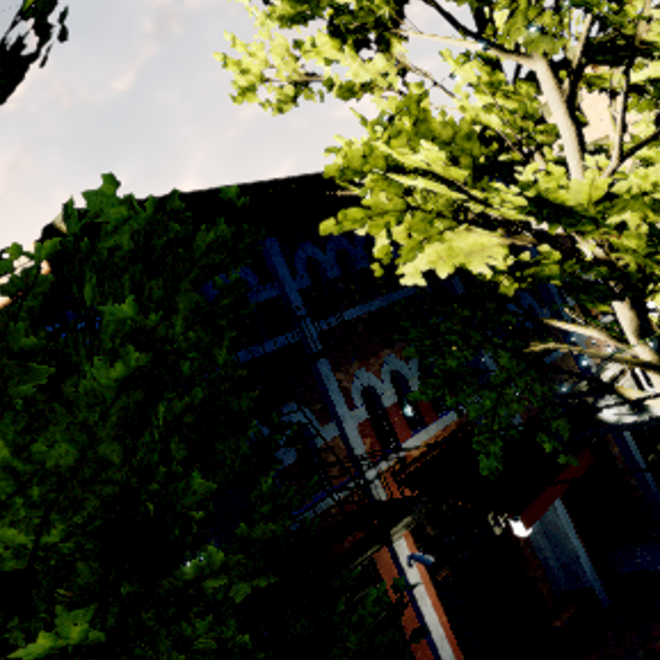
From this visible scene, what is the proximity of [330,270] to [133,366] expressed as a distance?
39.6 ft

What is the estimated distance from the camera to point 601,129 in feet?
135

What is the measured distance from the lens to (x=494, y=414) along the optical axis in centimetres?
870

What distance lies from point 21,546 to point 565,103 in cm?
951

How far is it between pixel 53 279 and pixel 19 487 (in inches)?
27.4

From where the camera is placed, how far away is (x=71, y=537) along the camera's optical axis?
7.97 ft

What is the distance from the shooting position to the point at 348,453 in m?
12.9

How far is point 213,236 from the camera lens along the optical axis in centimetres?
298

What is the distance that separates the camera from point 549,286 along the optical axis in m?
19.1

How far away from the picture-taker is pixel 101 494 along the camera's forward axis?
2377 mm

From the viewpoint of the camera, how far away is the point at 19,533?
2329mm

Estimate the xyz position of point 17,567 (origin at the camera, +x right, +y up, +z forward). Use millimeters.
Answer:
(-1047, -779, 2405)

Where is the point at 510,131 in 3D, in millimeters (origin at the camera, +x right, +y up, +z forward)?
(2646, 3115, 11702)

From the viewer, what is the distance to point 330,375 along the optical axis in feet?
42.7

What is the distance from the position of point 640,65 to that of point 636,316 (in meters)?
10.9

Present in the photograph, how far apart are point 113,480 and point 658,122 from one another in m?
9.75

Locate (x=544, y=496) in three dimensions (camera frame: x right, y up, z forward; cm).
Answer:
(315, -247, 1310)
